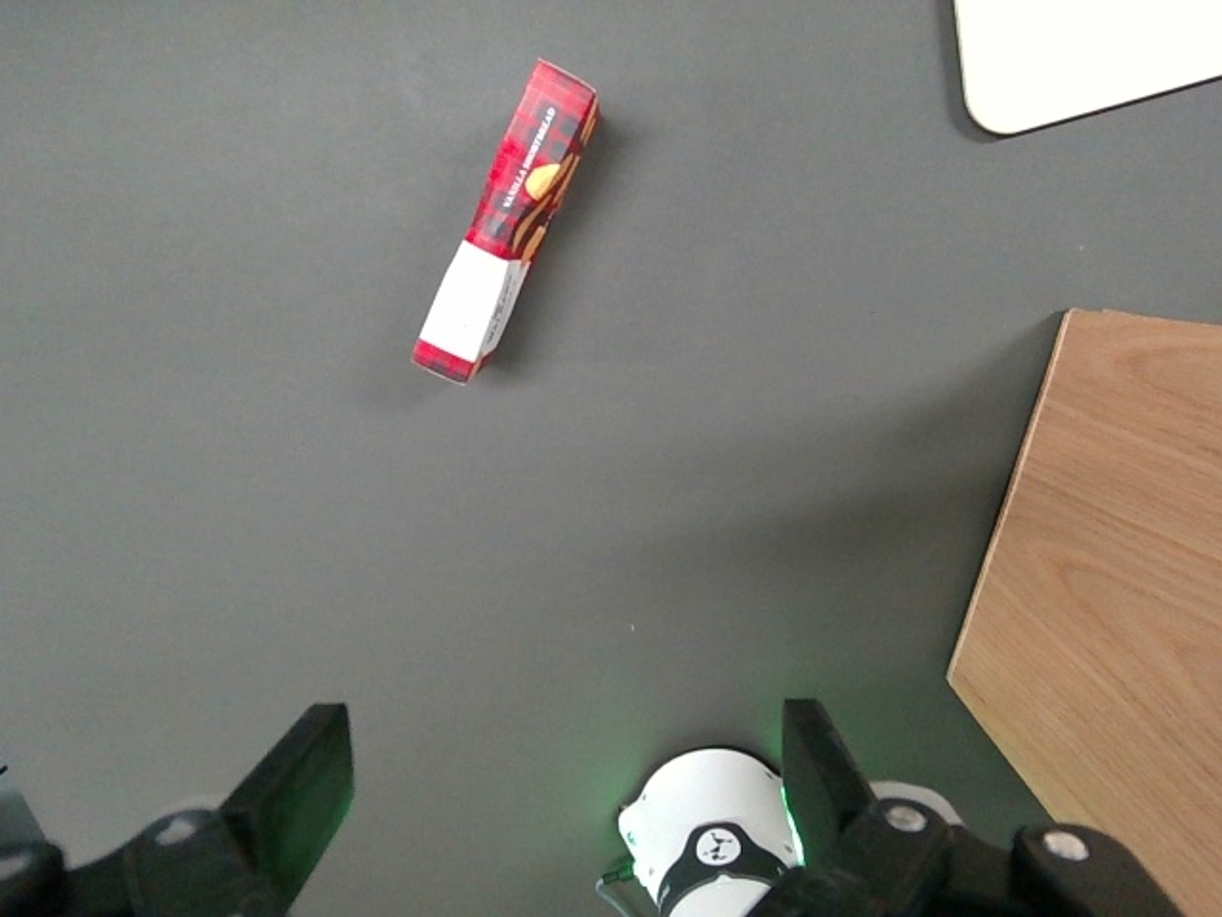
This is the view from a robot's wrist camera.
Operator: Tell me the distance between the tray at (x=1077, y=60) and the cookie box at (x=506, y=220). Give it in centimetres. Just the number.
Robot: 43.7
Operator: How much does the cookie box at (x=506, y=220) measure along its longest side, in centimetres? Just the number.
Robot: 21.2
